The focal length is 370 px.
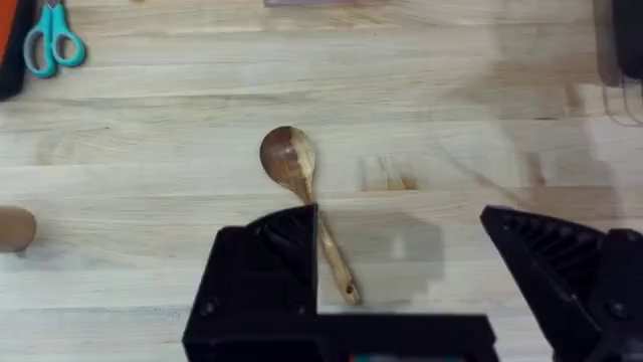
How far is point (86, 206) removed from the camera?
0.479m

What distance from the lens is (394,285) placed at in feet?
1.500

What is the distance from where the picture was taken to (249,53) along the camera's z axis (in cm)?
50.7

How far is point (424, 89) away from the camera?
0.495 meters

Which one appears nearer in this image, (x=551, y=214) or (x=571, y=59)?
(x=551, y=214)

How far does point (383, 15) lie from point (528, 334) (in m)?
0.455

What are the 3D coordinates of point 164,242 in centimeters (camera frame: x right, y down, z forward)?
(-19.8, 7.5, 47.0)

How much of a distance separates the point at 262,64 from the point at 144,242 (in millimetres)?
284

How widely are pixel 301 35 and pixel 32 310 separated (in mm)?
500

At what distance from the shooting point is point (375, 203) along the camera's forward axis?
1.551 ft

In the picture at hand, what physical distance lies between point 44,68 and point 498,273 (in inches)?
25.97

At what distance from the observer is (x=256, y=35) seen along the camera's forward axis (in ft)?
1.678

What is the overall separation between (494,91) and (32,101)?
63.1 centimetres

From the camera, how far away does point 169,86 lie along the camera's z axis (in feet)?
1.648

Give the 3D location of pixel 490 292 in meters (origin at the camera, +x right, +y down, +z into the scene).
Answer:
(0.214, 0.133, 0.454)

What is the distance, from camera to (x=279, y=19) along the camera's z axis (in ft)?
1.688

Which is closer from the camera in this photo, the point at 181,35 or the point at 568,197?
the point at 568,197

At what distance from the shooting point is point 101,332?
45.5 cm

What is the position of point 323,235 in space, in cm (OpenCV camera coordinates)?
(0.6, 6.4, 46.1)

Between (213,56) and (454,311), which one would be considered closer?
(454,311)

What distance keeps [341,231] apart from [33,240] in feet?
1.307
